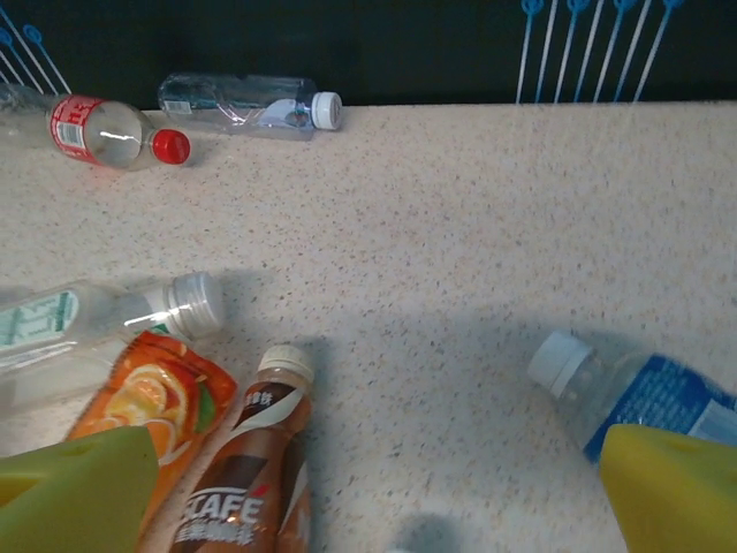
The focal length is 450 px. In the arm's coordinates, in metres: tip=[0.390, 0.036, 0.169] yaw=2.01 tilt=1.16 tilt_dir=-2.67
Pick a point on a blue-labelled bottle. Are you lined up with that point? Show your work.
Blue-labelled bottle: pixel (639, 398)
Where the gripper would land if lowered vertically: below the image
Gap right in the image ~ 0.106 m
Gap up in the image ~ 0.052 m
Image right, in the arm's axes = (cos(yaw), sin(yaw)) = (cos(2.01), sin(2.01)) = (-0.425, 0.905)
Image up, in the arm's axes = (-sin(yaw), cos(yaw)) = (-0.905, -0.425)
Move = gap right * image right + gap up * image up = 0.106 * (-0.425, 0.905) + 0.052 * (-0.905, -0.425) = (-0.092, 0.074) m
Target = tip + move = (0.390, 0.036) + (-0.092, 0.074) = (0.298, 0.110) m
Length of the move = sqrt((-0.092)**2 + 0.074**2) = 0.118 m
Lined up (within 0.02 m)? 0.118 >= 0.02, so no
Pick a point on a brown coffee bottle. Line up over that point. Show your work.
Brown coffee bottle: pixel (248, 484)
Where the gripper would land if lowered vertically: below the image
Gap right in the image ~ -0.065 m
Gap up in the image ~ 0.025 m
Image right, in the arm's axes = (cos(yaw), sin(yaw)) = (cos(2.01), sin(2.01)) = (-0.425, 0.905)
Image up, in the arm's axes = (-sin(yaw), cos(yaw)) = (-0.905, -0.425)
Move = gap right * image right + gap up * image up = -0.065 * (-0.425, 0.905) + 0.025 * (-0.905, -0.425) = (0.005, -0.069) m
Target = tip + move = (0.390, 0.036) + (0.005, -0.069) = (0.395, -0.033) m
Length of the move = sqrt(0.005**2 + (-0.069)**2) = 0.069 m
Lined up already (within 0.02 m)? 0.069 >= 0.02, so no
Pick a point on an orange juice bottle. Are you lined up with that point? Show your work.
Orange juice bottle: pixel (144, 398)
Where the gripper would land if lowered vertically: below the image
Gap right in the image ~ -0.121 m
Gap up in the image ~ 0.065 m
Image right, in the arm's axes = (cos(yaw), sin(yaw)) = (cos(2.01), sin(2.01)) = (-0.425, 0.905)
Image up, in the arm's axes = (-sin(yaw), cos(yaw)) = (-0.905, -0.425)
Move = gap right * image right + gap up * image up = -0.121 * (-0.425, 0.905) + 0.065 * (-0.905, -0.425) = (-0.007, -0.137) m
Target = tip + move = (0.390, 0.036) + (-0.007, -0.137) = (0.383, -0.101) m
Length of the move = sqrt((-0.007)**2 + (-0.137)**2) = 0.137 m
Lined up (within 0.02 m)? 0.137 >= 0.02, so no
